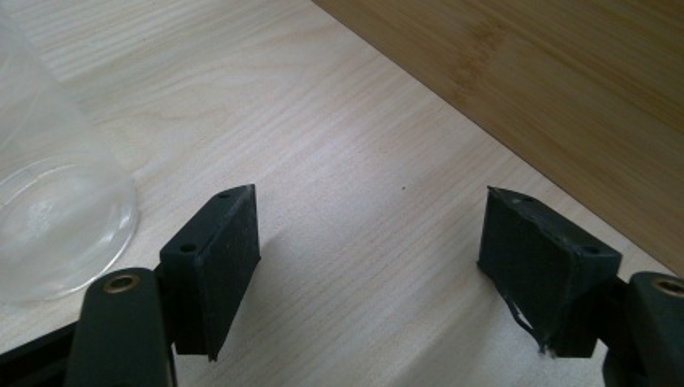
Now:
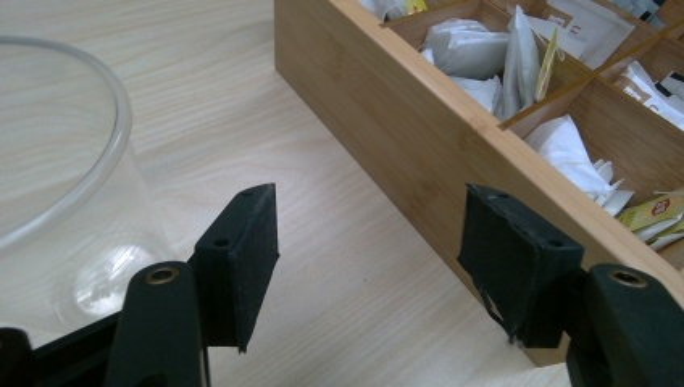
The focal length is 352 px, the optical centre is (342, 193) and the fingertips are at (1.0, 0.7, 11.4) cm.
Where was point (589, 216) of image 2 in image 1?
out of view
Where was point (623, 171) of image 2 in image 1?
out of view
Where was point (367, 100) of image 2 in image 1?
out of view
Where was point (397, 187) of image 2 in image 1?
[434, 58]
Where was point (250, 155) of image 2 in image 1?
[232, 56]
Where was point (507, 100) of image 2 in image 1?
out of view
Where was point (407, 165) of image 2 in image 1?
[446, 10]
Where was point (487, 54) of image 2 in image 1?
out of view
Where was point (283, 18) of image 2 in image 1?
out of view
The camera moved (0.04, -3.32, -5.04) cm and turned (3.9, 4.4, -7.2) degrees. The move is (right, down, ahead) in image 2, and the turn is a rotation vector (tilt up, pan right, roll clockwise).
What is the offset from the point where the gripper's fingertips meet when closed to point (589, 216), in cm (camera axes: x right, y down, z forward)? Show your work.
Same point in image 1: out of view, so can't triangulate
Estimated depth ~ 11.1 cm
Right of the camera = (x - centre x) * depth / focal length = (589 - 342) * 11.1 / 352 = 7.8 cm
Down from the camera = (y - centre y) * depth / focal length = (216 - 193) * 11.1 / 352 = 0.7 cm
From the fingertips = (right, down, depth) - fingertips = (7.8, 0.7, 11.1) - (1.0, 0.7, 11.4) = (6.8, 0.0, -0.3) cm
Would the fingertips close on that exact spot? no
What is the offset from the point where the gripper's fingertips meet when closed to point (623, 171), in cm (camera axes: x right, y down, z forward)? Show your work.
Same point in image 1: out of view, so can't triangulate
Estimated depth ~ 16.3 cm
Right of the camera ~ 13.2 cm
Down from the camera ~ -1.0 cm
From the fingertips = (right, down, depth) - fingertips = (13.2, -1.0, 16.3) - (1.0, 0.7, 11.4) = (12.2, -1.7, 4.9) cm
Would the fingertips close on that exact spot? no
